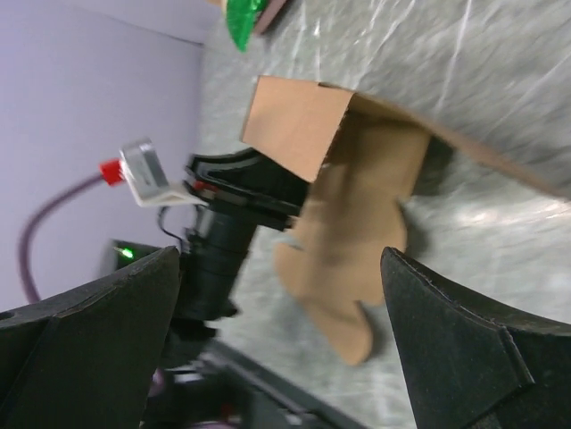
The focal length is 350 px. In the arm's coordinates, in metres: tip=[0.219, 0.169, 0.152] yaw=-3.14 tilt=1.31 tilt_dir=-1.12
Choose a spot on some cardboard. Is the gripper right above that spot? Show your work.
Cardboard: pixel (355, 145)
Going straight down, the gripper lands at: (482, 263)
Error right in the image ≈ -0.112 m
Error up in the image ≈ 0.116 m
Image right, in the arm's axes = (cos(yaw), sin(yaw)) = (cos(-3.14), sin(-3.14)) = (-1.000, -0.002)
Image up, in the arm's axes = (-sin(yaw), cos(yaw)) = (0.002, -1.000)
Move = error right · image right + error up · image up = -0.112 · (-1.000, -0.002) + 0.116 · (0.002, -1.000) = (0.112, -0.116) m
Goal = tip + move = (0.219, 0.169) + (0.112, -0.116) = (0.331, 0.053) m
Length of the move = √(0.112² + (-0.116)²) = 0.161 m
Lined up (within 0.02 m)? 0.161 ≥ 0.02, so no
